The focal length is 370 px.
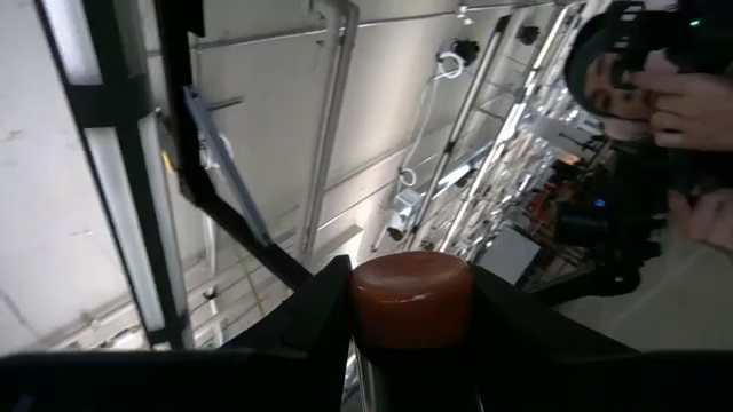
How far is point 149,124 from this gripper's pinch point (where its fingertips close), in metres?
1.278

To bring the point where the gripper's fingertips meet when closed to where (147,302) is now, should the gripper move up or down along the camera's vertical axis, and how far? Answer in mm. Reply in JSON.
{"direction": "down", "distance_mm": 387}

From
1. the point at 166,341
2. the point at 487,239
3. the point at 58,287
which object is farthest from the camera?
the point at 487,239

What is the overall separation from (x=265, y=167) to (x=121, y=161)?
1717 mm

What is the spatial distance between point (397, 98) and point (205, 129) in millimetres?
3254

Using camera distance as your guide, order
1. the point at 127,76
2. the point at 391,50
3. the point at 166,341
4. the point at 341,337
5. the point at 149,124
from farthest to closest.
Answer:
the point at 391,50 → the point at 166,341 → the point at 149,124 → the point at 127,76 → the point at 341,337

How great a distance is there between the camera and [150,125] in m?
1.152

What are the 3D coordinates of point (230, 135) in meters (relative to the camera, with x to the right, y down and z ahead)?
(-0.921, -0.490, 2.453)

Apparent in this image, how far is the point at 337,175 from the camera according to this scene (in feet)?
11.900

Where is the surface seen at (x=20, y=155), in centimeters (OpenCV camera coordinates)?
(-156.5, -24.4, 164.4)

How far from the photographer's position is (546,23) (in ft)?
15.108

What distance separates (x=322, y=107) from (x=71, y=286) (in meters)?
2.021

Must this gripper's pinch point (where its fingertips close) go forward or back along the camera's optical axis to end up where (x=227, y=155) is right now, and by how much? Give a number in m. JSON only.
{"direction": "forward", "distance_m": 0.541}

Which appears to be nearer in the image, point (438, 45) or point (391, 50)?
point (391, 50)

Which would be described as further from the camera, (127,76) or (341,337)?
(127,76)

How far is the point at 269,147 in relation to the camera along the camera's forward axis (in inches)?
108.22

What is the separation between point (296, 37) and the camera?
241.3 centimetres

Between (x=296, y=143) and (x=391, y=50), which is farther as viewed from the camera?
(x=391, y=50)

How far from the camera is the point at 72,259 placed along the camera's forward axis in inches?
82.92

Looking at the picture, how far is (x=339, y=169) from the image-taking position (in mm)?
3611

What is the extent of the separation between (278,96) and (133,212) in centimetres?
152.3

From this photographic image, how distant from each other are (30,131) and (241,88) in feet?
3.476

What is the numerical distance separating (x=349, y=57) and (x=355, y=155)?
1.092m

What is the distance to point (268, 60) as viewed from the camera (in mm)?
2349

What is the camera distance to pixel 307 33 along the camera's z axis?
8.072ft

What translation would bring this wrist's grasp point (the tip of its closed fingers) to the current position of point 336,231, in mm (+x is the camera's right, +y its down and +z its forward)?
(-396, 236, 4165)

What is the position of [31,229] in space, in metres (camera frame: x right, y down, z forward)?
(-1.711, 0.101, 1.856)
